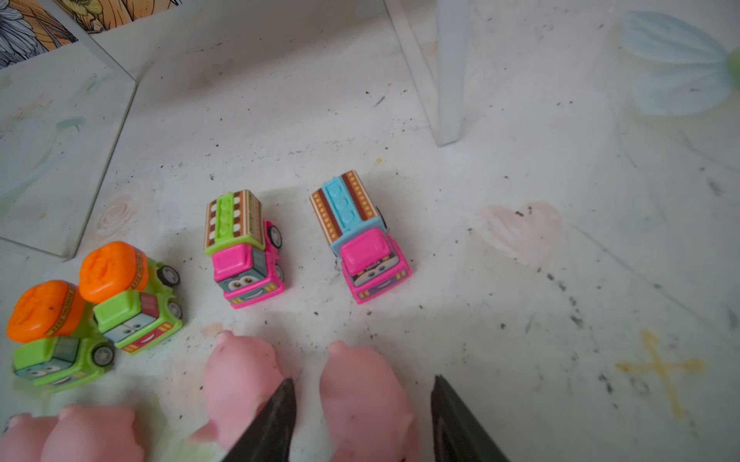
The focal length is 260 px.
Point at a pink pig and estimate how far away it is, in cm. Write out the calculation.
Pixel: (368, 411)
Opposite edges: (322, 404), (408, 400)
Apparent size = √((408 - 322)² + (404 - 400)²) = 86 px
Actual size ≈ 3.1 cm
Distance = focal length × actual size / apparent size = 260 × 3.1 / 86 = 9.4 cm
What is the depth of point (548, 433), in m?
0.094
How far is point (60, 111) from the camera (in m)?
0.304
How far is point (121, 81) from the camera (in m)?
0.297
